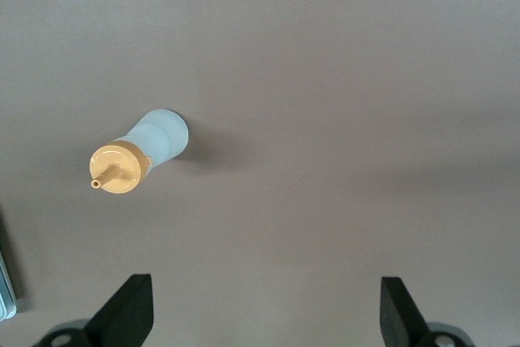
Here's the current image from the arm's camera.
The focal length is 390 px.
From the look of it, the bottle at [157, 139] is 45.0 cm from the camera.
To center on the bottle at [157, 139], the arm must translate left.
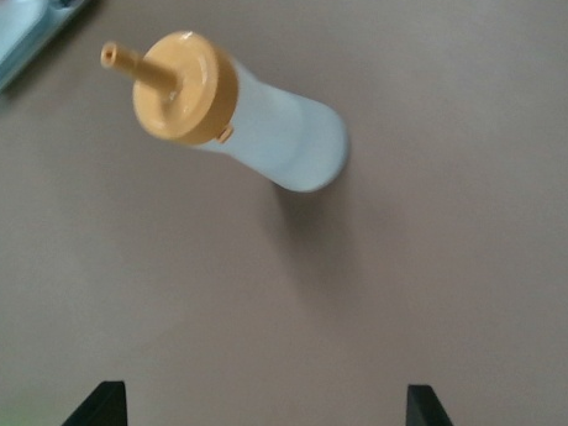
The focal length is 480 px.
From the look of it, the bottle at [198, 100] is 22.2 cm from the camera.
To center on the bottle at [198, 100], the arm must translate left.
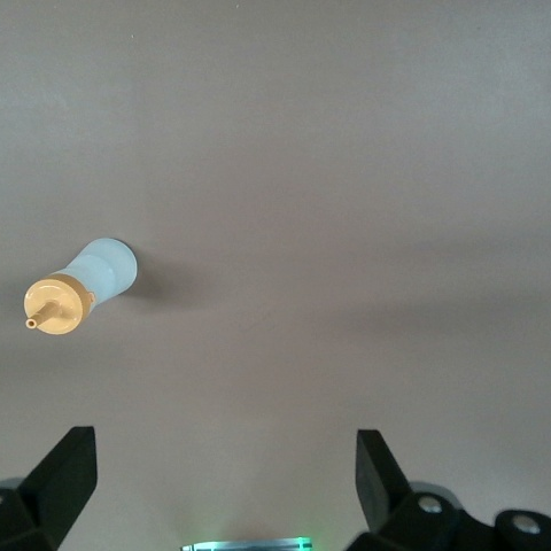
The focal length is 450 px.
From the look of it, the bottle at [101, 272] is 45.0 cm from the camera.
To center on the bottle at [101, 272], the arm must translate left.
